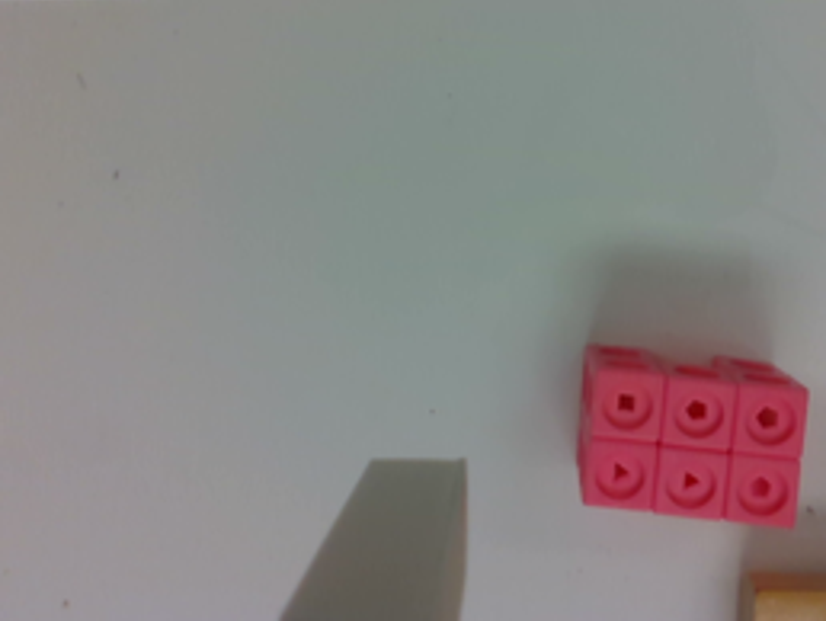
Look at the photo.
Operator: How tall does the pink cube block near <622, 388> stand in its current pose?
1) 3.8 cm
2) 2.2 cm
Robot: 1
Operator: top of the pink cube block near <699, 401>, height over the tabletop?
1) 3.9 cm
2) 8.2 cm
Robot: 1
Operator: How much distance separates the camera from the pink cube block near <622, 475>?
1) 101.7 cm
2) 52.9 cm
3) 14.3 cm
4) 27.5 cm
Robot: 4
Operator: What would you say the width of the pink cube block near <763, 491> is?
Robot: 1.9 cm
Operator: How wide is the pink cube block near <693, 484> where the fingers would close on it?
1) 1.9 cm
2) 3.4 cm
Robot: 1
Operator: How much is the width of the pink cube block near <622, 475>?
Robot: 2.0 cm
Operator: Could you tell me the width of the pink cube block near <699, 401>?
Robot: 1.8 cm
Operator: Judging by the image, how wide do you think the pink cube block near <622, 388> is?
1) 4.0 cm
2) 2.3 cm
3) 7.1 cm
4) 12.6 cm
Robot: 2
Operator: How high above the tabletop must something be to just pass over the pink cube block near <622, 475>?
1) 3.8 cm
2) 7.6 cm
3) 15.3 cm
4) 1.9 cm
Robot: 1
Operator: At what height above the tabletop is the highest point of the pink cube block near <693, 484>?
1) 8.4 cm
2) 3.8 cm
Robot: 2
